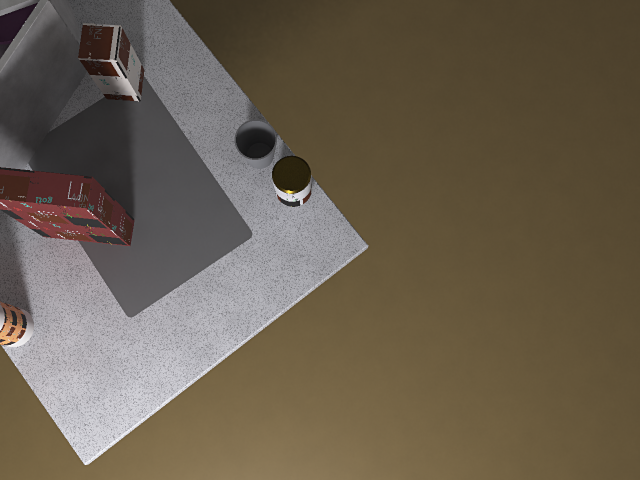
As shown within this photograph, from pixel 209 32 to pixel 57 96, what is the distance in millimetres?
946

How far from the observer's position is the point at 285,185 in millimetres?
1547

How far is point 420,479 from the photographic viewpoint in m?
2.235

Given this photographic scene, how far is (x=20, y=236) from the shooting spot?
1.643 meters

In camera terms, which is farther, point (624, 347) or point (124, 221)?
point (624, 347)

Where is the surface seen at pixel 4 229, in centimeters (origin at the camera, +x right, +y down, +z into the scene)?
(-62.7, -2.1, 164.6)

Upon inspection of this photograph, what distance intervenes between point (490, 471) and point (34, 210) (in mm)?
1434

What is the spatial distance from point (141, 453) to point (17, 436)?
34.5cm

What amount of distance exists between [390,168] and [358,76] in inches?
11.82

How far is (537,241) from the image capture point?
236.8 centimetres

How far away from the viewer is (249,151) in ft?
5.484

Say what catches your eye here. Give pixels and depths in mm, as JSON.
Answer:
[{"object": "box", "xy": [64, 206], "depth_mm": 1339}]

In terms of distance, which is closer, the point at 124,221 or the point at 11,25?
the point at 124,221

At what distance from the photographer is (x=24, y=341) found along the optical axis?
1.589 metres

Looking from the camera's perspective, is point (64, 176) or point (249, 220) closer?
point (64, 176)

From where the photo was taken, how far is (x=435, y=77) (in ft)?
8.112

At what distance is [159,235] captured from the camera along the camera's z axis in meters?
1.641

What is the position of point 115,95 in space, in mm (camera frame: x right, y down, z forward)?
(-414, -292, 1675)
